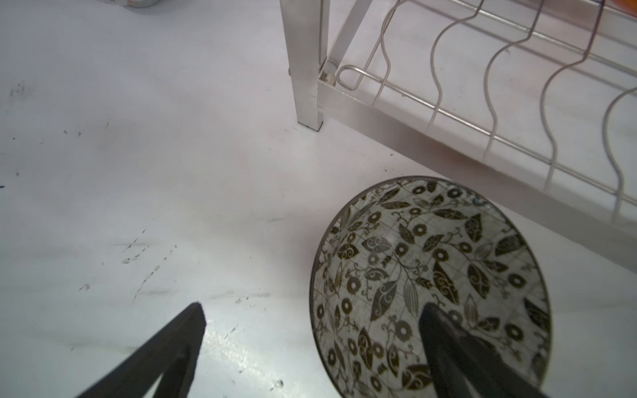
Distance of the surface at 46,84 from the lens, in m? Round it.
roughly 0.21 m
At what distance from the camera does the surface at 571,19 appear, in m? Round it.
roughly 0.20 m
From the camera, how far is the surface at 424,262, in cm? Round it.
roughly 16 cm
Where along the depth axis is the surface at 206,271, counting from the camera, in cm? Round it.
roughly 17 cm
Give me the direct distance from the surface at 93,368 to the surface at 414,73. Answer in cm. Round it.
roughly 33 cm
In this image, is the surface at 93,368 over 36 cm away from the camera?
nope
